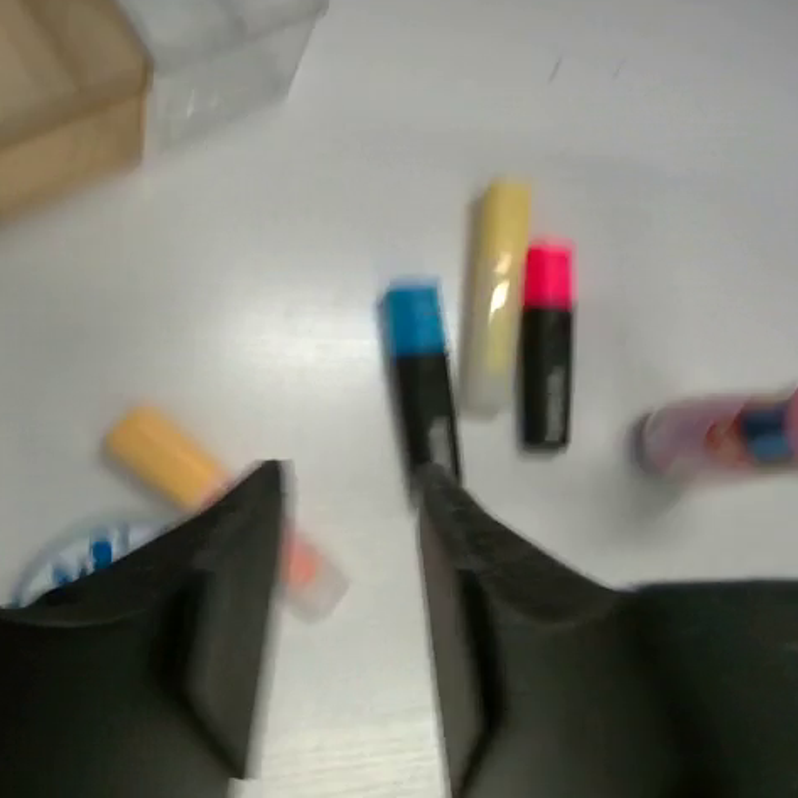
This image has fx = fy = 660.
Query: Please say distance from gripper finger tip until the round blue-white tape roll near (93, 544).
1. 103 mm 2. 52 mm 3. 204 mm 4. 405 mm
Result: 1
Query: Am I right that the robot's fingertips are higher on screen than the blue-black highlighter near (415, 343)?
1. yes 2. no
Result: 2
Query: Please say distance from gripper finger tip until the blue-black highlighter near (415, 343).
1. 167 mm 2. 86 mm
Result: 1
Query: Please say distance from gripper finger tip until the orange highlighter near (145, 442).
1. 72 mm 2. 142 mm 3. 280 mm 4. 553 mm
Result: 2
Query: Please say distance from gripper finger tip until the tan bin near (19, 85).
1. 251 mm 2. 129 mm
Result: 1
